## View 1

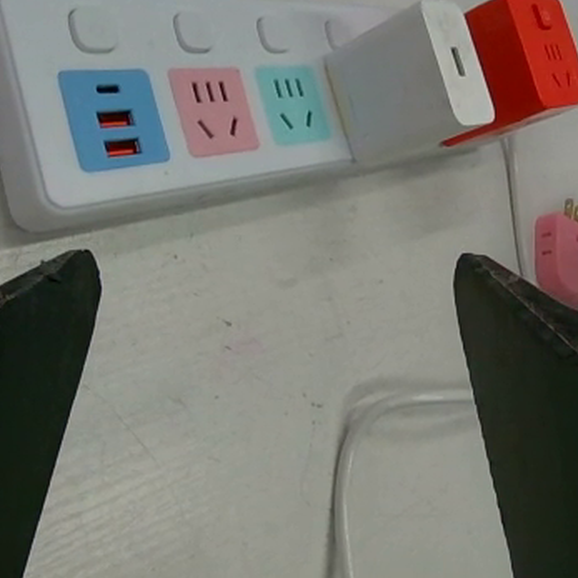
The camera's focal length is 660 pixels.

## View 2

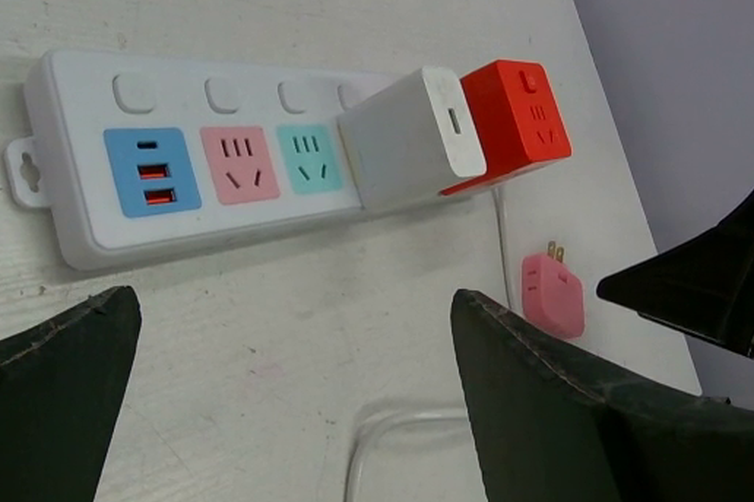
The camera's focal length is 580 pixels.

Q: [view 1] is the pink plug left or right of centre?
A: right
